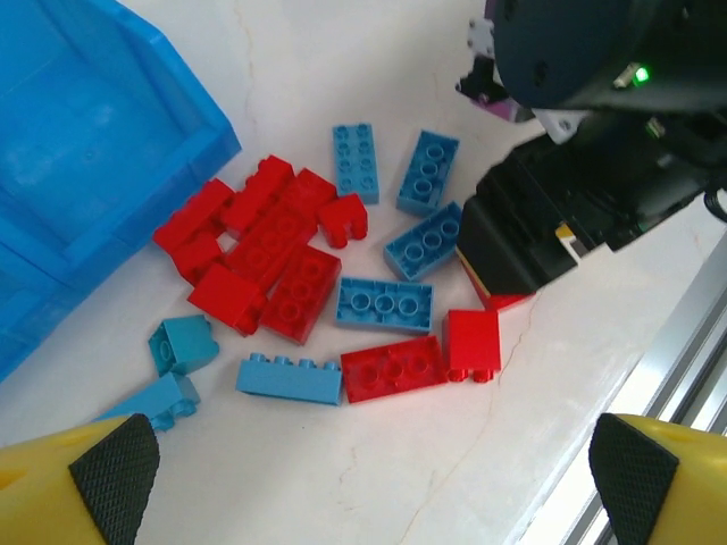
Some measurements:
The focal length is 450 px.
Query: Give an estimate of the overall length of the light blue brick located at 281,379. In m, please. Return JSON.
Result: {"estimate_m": 0.063}
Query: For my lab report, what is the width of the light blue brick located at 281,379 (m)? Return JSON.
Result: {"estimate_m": 0.023}
